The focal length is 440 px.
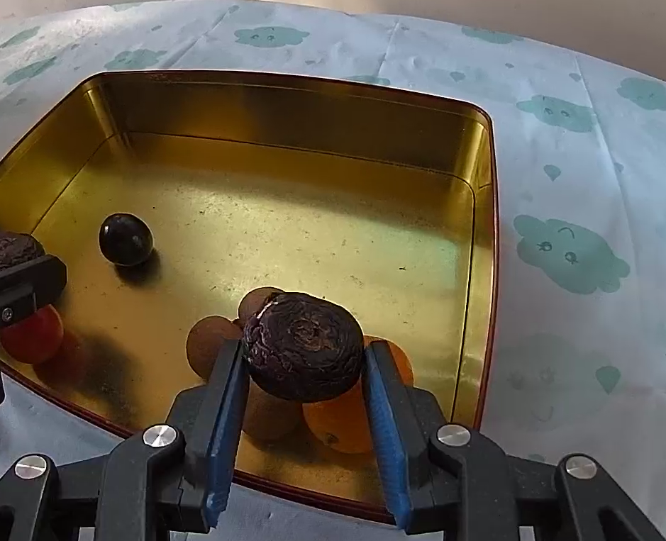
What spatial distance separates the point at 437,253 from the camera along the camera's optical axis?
0.200 meters

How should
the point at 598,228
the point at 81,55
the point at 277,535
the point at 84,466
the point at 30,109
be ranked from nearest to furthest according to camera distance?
1. the point at 84,466
2. the point at 277,535
3. the point at 598,228
4. the point at 30,109
5. the point at 81,55

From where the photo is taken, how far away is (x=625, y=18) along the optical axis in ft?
1.154

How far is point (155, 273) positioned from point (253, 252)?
0.158 feet

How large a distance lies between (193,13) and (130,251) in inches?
12.72

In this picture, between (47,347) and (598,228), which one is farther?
(598,228)

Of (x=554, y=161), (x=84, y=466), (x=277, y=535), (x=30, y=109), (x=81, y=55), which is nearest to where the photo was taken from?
(x=84, y=466)

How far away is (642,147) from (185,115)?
314 mm

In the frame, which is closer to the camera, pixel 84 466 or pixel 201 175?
pixel 84 466

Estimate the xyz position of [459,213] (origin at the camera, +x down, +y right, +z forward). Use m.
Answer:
(-0.028, 0.064, 0.214)

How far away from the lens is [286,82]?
207 millimetres

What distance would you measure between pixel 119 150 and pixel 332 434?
222 millimetres

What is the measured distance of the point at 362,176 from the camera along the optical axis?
0.751 feet

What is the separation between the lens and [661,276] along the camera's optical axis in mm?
186

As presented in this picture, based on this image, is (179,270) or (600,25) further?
(600,25)

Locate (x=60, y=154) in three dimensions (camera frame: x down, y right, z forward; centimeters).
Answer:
(-6.7, -16.2, 21.8)

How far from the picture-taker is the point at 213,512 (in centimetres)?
6.7

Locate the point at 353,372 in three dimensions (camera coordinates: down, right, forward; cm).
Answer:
(2.6, 0.5, 11.0)

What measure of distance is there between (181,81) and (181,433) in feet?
0.673

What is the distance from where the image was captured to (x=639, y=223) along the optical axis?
20.7cm

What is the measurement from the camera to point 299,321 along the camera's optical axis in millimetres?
113

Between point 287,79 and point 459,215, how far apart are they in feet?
0.364

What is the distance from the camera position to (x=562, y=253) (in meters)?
0.198
